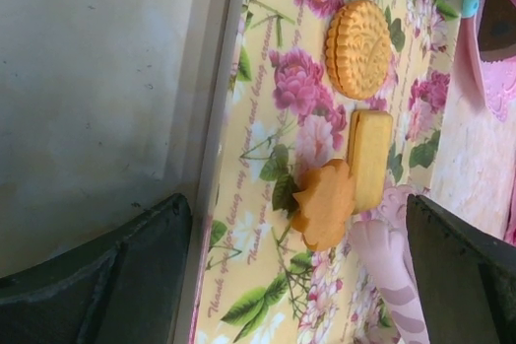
Prompt: whats the distance gripper tips -> the round orange biscuit
Use millimetres. Number only.
Response: 91

Prompt: How far across, left or right, is the orange leaf-shaped snack seen at 328,183 from the jaws (millimetres)?
Response: 14 right

Prompt: What depth would a depth sensor at the camera report for the yellow snack seen at 371,123 (millimetres)? Number only.
Response: 235

Prompt: So if I just push forward from here, do I pass within 31 mm of the yellow snack seen at 371,123?
Response: no

Prompt: How far ahead, along the approach direction, is the orange leaf-shaped snack seen at 328,183 from the gripper fingers (millimetres)? Number only.
Response: 32

